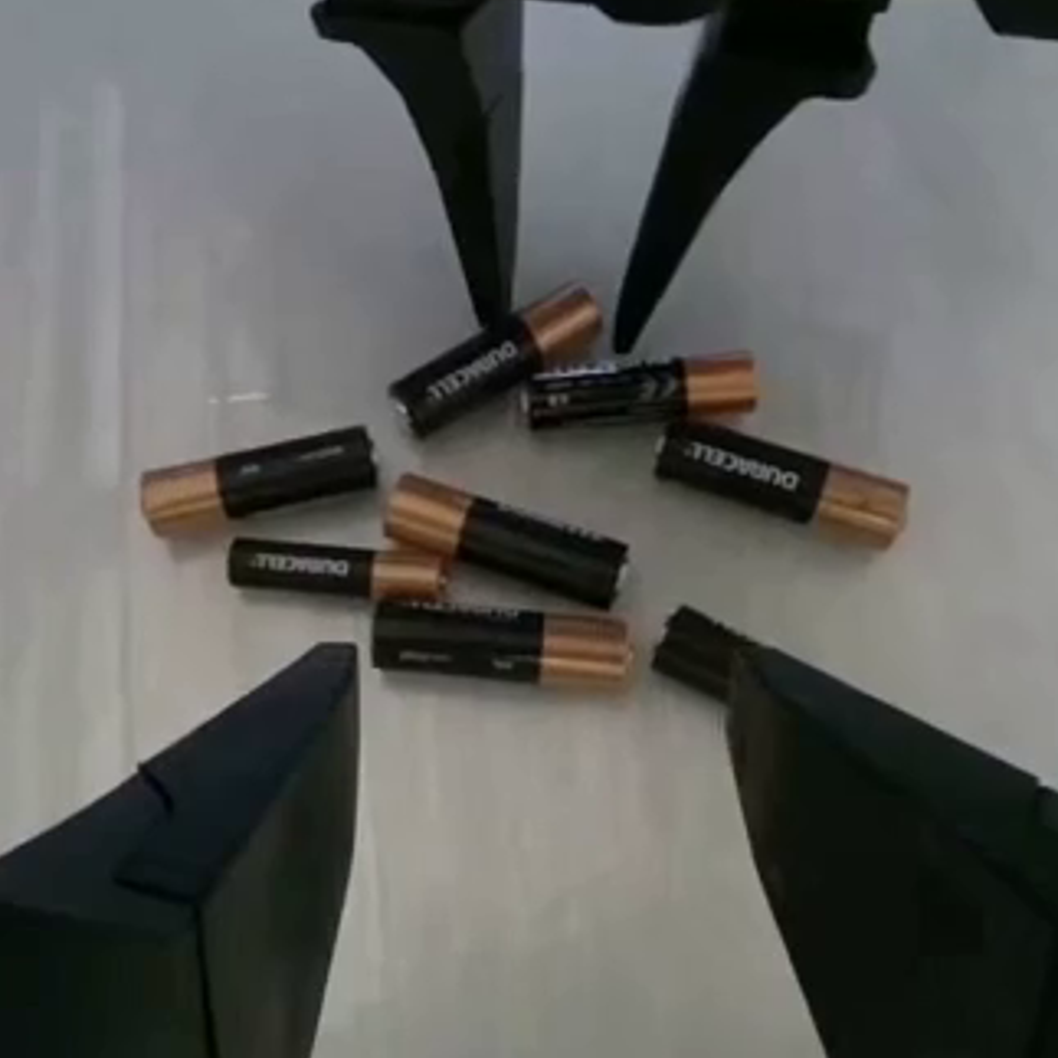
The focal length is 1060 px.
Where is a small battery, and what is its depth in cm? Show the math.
Pixel: (519, 545)
Edges: (388, 502), (621, 578)
Size in the image = sqrt((621 - 388)^2 + (578 - 502)^2) = 245 px
True size: about 4.8 cm
Depth = focal length * true size / size in the image = 1060 * 4.8 / 245 = 20.8 cm
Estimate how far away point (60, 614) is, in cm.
22.1
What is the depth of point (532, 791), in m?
0.200
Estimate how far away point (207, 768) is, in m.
0.077
